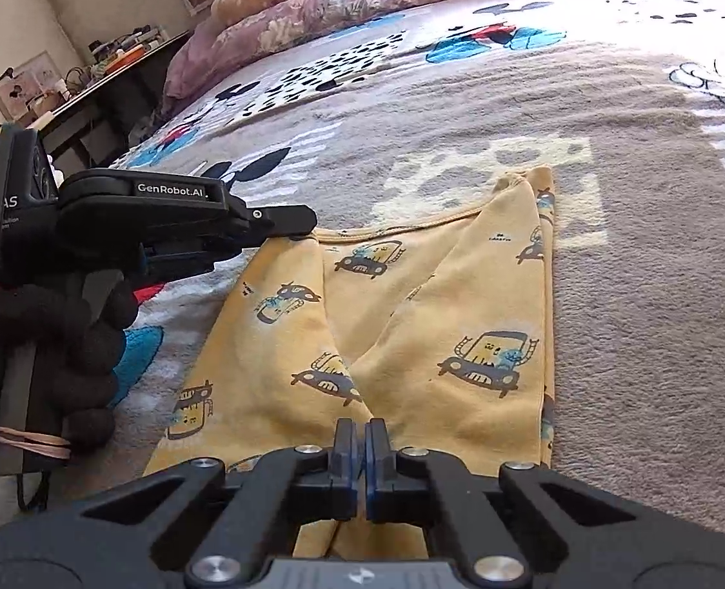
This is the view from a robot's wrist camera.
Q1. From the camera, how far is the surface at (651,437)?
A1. roughly 129 mm

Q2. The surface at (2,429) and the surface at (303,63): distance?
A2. roughly 880 mm

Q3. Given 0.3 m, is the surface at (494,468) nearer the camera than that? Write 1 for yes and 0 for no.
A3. 1

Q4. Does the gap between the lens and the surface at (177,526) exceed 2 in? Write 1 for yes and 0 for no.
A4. 1

